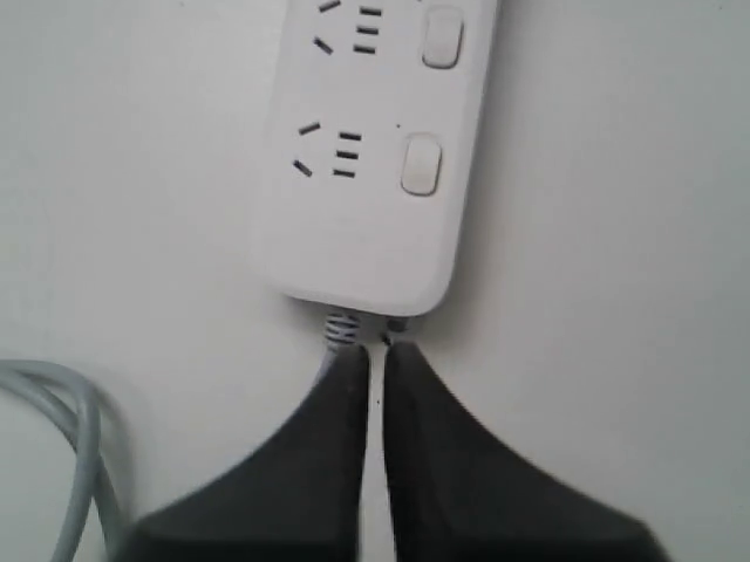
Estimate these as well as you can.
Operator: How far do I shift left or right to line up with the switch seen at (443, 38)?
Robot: 0.8 inches right
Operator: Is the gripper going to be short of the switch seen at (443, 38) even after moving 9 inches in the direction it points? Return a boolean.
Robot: false
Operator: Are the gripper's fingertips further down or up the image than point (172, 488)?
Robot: up
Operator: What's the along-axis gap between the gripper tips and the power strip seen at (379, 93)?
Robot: 3.7 inches
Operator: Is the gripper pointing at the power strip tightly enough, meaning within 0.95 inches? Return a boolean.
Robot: false
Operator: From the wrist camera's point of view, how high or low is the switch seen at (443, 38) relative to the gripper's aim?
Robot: 2.8 inches up
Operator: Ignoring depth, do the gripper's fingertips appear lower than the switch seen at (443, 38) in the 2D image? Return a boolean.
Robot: true
